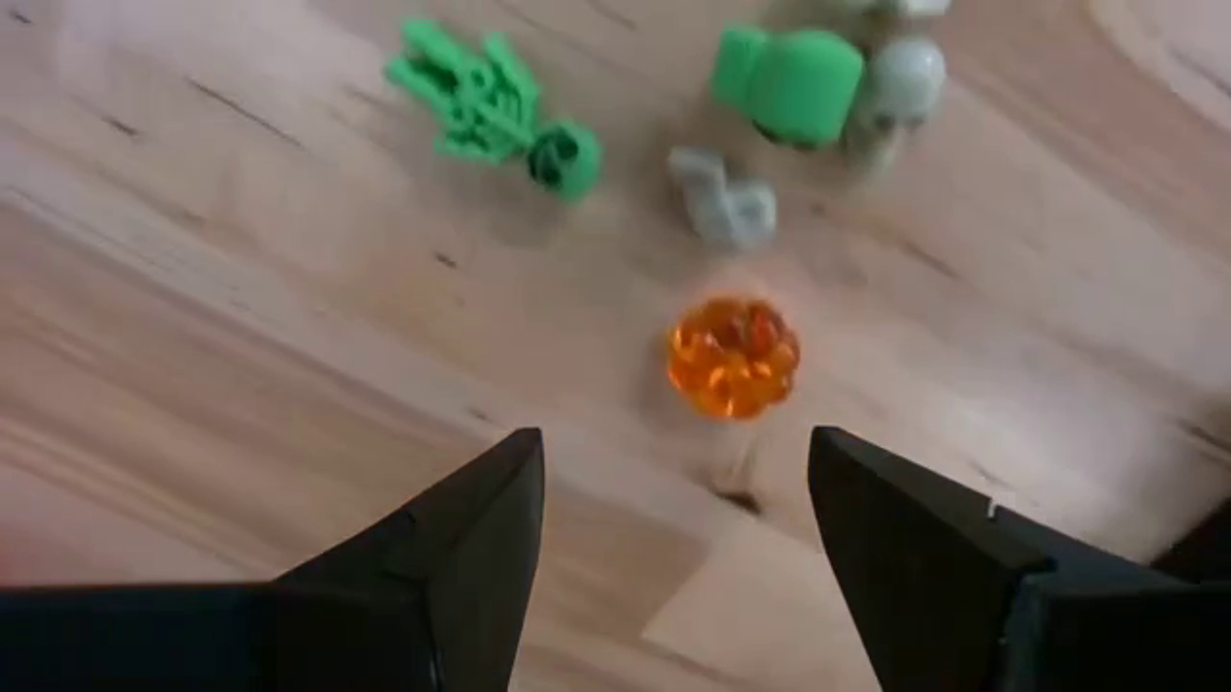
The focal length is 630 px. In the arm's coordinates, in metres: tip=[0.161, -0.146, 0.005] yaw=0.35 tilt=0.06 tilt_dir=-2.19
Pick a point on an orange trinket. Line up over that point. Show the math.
Orange trinket: at (731, 358)
Going straight down, the gripper lands at: (685, 408)
Error right in the image ~ 0.008 m
Error up in the image ~ 0.014 m
Image right, in the arm's axes = (cos(yaw), sin(yaw)) = (cos(0.35), sin(0.35)) = (0.939, 0.343)
Image up, in the arm's axes = (-sin(yaw), cos(yaw)) = (-0.343, 0.939)
Move = error right * image right + error up * image up = 0.008 * (0.939, 0.343) + 0.014 * (-0.343, 0.939) = (0.003, 0.016) m
Target = tip + move = (0.161, -0.146) + (0.003, 0.016) = (0.164, -0.130) m
Length of the move = sqrt(0.003**2 + 0.016**2) = 0.016 m
Already lined up (within 0.02 m)? 0.016 < 0.02, so yes
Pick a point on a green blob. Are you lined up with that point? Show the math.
Green blob: at (785, 75)
Going straight down, the gripper lands at: (685, 408)
Error right in the image ~ 0.009 m
Error up in the image ~ 0.060 m
Image right, in the arm's axes = (cos(yaw), sin(yaw)) = (cos(0.35), sin(0.35)) = (0.939, 0.343)
Image up, in the arm's axes = (-sin(yaw), cos(yaw)) = (-0.343, 0.939)
Move = error right * image right + error up * image up = 0.009 * (0.939, 0.343) + 0.060 * (-0.343, 0.939) = (-0.012, 0.059) m
Target = tip + move = (0.161, -0.146) + (-0.012, 0.059) = (0.149, -0.087) m
Length of the move = sqrt((-0.012)**2 + 0.059**2) = 0.060 m
Lined up (within 0.02 m)? 0.060 >= 0.02, so no
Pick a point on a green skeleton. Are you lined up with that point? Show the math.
Green skeleton: at (487, 97)
Going straight down, the gripper lands at: (685, 408)
Error right in the image ~ -0.032 m
Error up in the image ~ 0.058 m
Image right, in the arm's axes = (cos(yaw), sin(yaw)) = (cos(0.35), sin(0.35)) = (0.939, 0.343)
Image up, in the arm's axes = (-sin(yaw), cos(yaw)) = (-0.343, 0.939)
Move = error right * image right + error up * image up = -0.032 * (0.939, 0.343) + 0.058 * (-0.343, 0.939) = (-0.050, 0.043) m
Target = tip + move = (0.161, -0.146) + (-0.050, 0.043) = (0.111, -0.103) m
Length of the move = sqrt((-0.050)**2 + 0.043**2) = 0.066 m
Lined up (within 0.02 m)? 0.066 >= 0.02, so no
